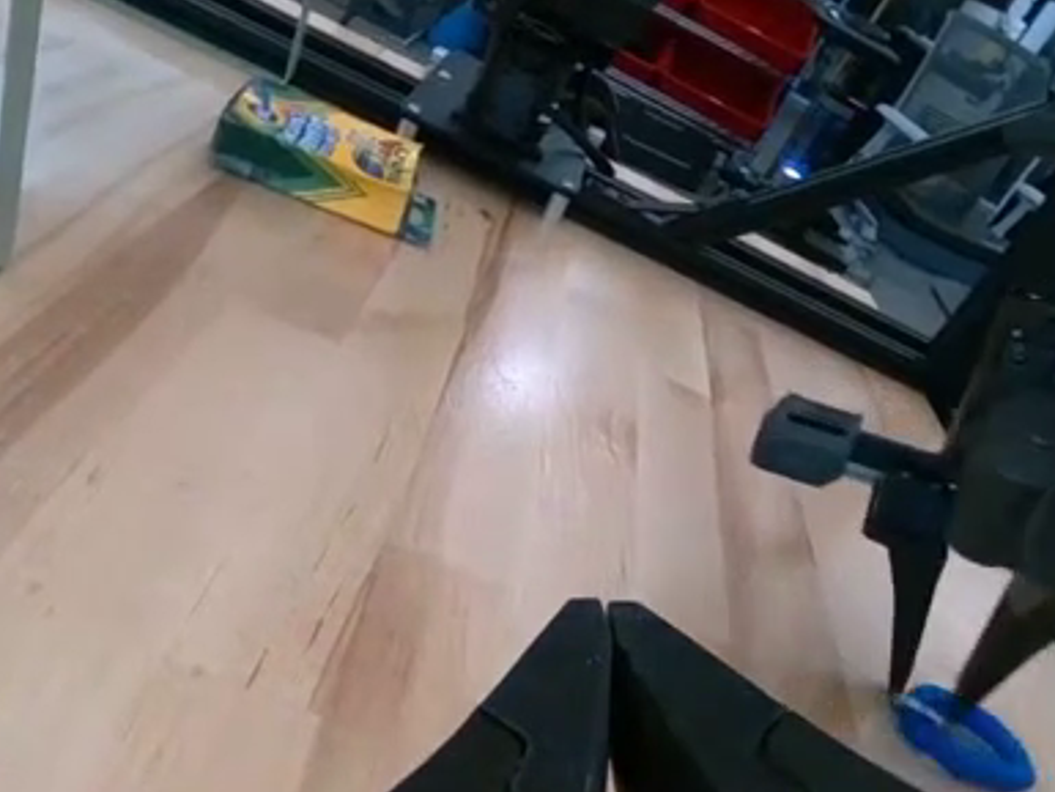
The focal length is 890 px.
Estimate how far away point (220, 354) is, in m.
0.329
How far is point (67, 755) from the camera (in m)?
0.197
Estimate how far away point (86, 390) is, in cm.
28.5
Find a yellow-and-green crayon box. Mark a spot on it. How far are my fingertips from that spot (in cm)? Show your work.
Where the fingertips would meet: at (610, 648), depth ≈ 11.0 cm
Yellow-and-green crayon box: at (291, 143), depth ≈ 44.4 cm
Ahead = object depth - fingertip depth = 44.4 - 11.0 = 33.4 cm
Right of the fingertips ≈ -12.9 cm
Down from the fingertips ≈ -19.5 cm
Straight-line distance = √(ahead² + right² + down²) = √(33.4² + (-12.9)² + (-19.5)²) = 40.8 cm
